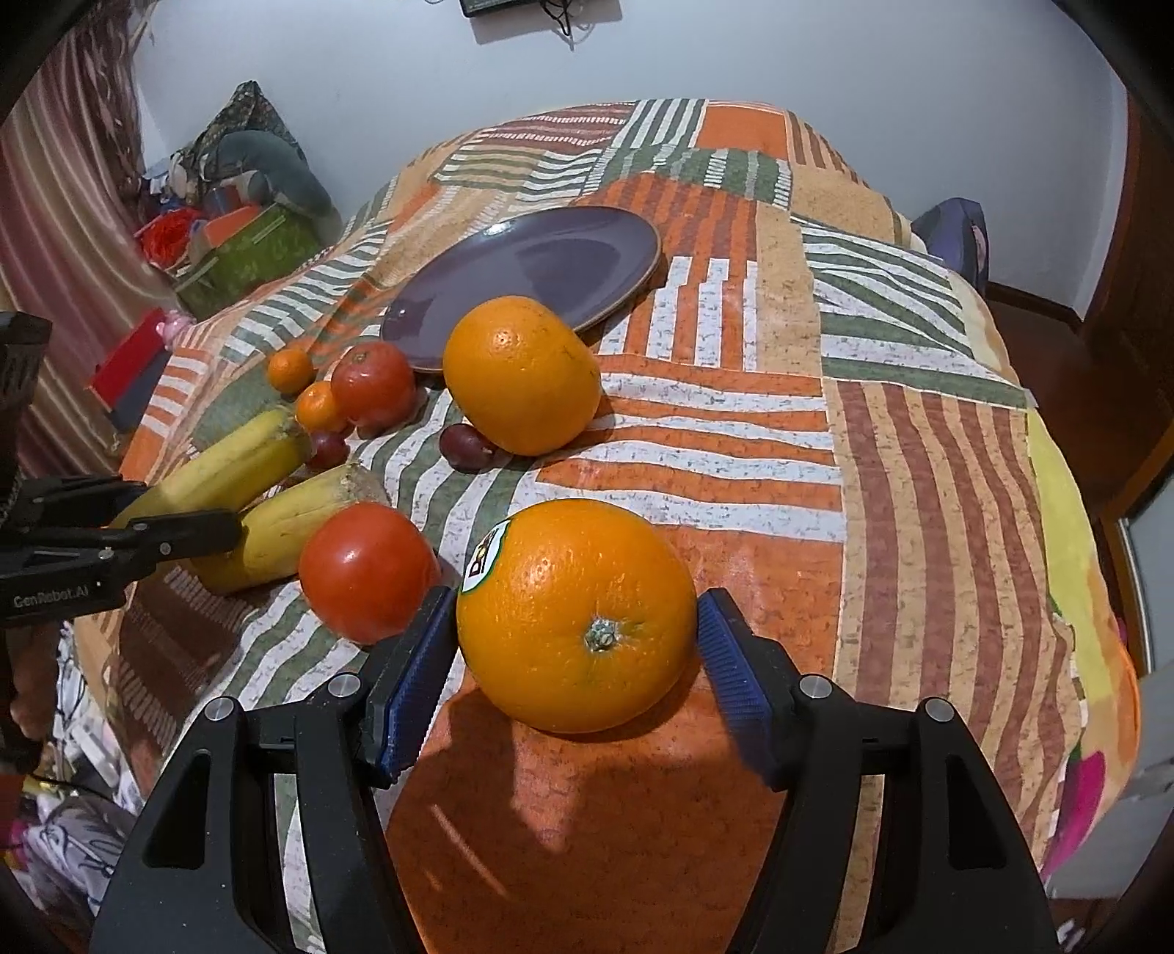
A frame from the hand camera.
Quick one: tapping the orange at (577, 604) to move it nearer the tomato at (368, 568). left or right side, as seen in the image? right
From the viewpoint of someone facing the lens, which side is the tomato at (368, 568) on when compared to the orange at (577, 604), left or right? right
